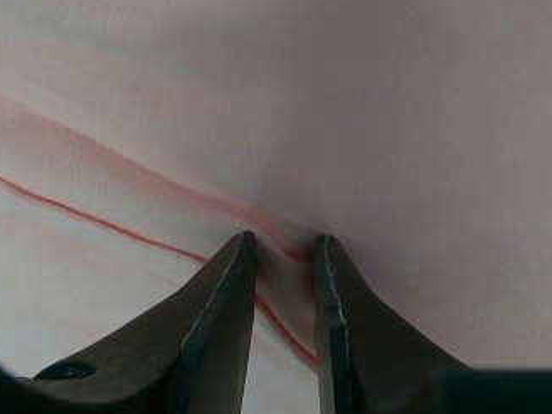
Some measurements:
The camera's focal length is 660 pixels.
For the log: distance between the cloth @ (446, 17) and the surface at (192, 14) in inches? 1.9 in
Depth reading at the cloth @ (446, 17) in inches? 4.4 in
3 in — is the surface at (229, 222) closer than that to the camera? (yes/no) No
